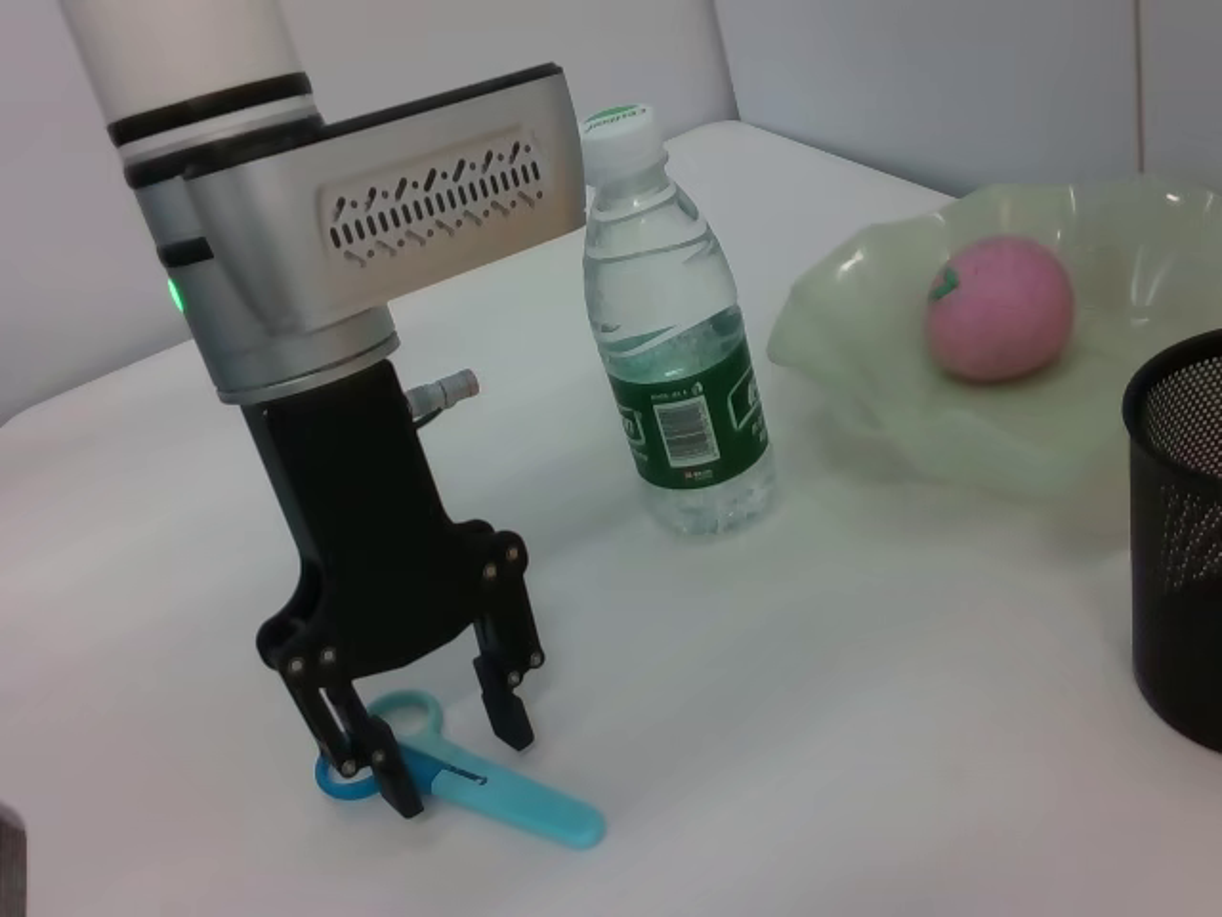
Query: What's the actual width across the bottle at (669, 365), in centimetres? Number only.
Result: 5.8
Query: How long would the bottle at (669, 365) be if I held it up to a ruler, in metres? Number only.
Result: 0.179
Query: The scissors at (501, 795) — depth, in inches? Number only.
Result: 15.8
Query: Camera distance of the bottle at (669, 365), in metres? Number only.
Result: 0.449
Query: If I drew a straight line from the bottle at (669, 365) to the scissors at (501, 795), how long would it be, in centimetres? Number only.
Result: 17.1
